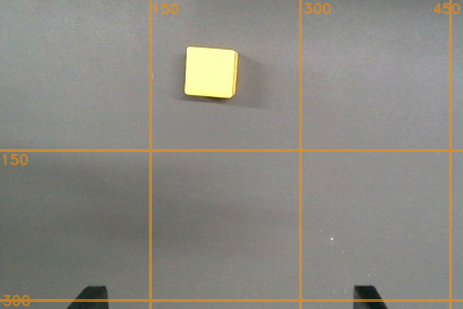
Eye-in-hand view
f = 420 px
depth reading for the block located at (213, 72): 44 cm.
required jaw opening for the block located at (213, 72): 6 cm.
